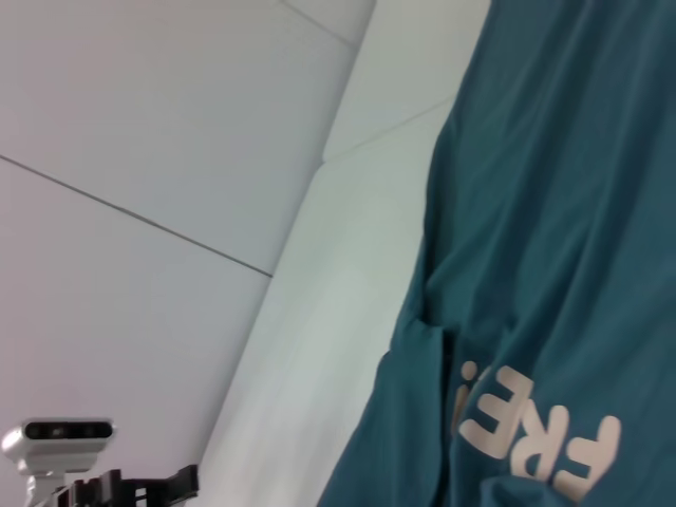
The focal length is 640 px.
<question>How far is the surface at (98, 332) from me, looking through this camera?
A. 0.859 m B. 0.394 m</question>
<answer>A.</answer>
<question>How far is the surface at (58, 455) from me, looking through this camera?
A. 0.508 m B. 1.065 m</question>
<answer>A.</answer>
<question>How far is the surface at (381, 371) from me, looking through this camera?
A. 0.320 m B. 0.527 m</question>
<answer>B.</answer>
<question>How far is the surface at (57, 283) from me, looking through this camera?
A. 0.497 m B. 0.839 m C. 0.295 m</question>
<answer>B.</answer>
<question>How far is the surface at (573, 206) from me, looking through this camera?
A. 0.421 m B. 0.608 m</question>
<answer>A.</answer>
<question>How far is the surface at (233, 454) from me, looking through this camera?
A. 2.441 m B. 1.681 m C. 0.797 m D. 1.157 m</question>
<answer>C.</answer>
